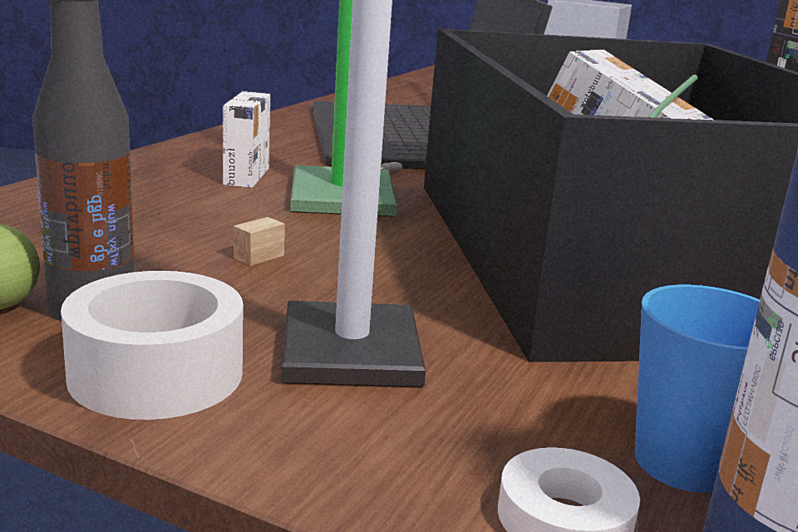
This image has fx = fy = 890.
Relative to the camera, the spot at pixel column 101, row 155 sits at a depth of 57.4 centimeters.
The camera sees the box located at column 246, row 139 at a depth of 90.6 centimeters.
From where the picture was taken, the plug located at column 391, row 167 is about 100.7 centimeters away.
